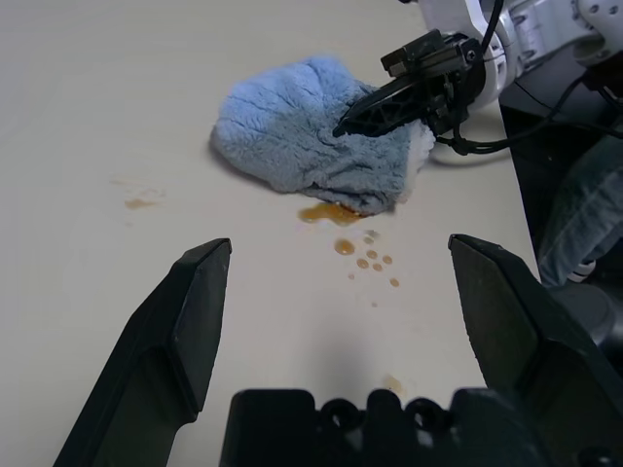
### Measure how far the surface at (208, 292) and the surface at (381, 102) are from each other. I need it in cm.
19.7 cm.

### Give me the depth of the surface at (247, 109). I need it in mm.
253 mm.

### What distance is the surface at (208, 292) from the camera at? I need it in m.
0.103 m.

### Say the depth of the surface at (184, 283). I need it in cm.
9.2 cm.

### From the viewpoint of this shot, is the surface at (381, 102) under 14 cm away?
No.

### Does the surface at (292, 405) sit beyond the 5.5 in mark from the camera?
No.

